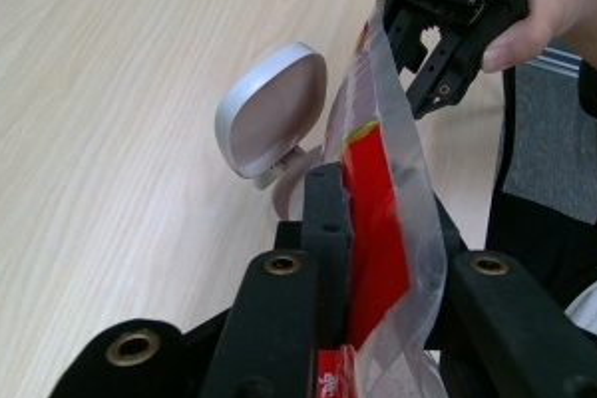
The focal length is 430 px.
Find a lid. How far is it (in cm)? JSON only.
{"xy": [271, 104], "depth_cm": 22.8}
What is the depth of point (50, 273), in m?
0.34
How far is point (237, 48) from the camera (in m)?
0.44
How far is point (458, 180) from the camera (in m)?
0.40
